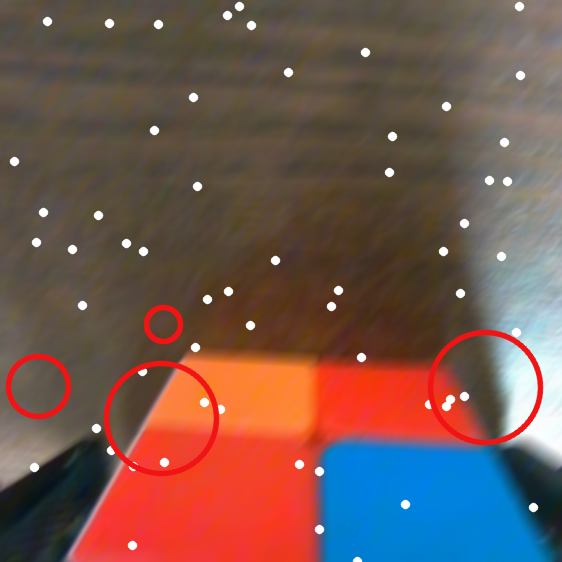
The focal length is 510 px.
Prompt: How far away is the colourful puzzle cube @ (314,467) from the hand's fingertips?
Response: 1.3 inches

